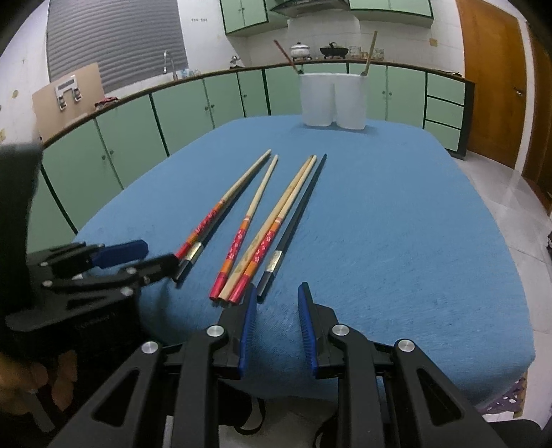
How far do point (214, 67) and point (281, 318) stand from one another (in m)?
2.80

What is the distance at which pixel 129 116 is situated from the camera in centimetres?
107.9

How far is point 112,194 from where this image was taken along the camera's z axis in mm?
1145

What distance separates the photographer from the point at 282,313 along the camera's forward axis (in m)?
0.13

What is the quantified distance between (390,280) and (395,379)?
9.0 cm

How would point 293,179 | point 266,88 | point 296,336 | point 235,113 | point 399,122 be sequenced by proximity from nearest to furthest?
point 296,336 < point 293,179 < point 399,122 < point 235,113 < point 266,88

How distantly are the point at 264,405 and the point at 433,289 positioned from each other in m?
0.54

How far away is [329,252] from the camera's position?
16.3cm

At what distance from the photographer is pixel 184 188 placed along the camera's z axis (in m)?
0.29

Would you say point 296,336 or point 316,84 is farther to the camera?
point 316,84

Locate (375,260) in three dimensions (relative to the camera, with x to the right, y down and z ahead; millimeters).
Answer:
(74, 26, 150)

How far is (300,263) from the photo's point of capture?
0.16m

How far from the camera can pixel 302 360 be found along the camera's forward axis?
0.338 ft

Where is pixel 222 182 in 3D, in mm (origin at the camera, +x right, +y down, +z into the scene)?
(-71, -56, 281)

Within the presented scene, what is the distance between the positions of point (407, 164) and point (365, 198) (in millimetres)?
132

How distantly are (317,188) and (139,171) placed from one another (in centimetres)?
148.2

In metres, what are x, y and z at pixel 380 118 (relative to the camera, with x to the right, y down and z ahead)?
(0.972, -1.002, 1.717)

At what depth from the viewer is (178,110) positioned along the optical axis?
138.0 centimetres

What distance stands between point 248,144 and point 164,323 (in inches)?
13.82

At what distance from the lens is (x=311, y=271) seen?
0.15m

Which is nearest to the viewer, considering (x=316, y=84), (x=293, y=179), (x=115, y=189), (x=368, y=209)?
(x=368, y=209)

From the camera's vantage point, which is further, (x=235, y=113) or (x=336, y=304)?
(x=235, y=113)

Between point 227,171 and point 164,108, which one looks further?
point 164,108
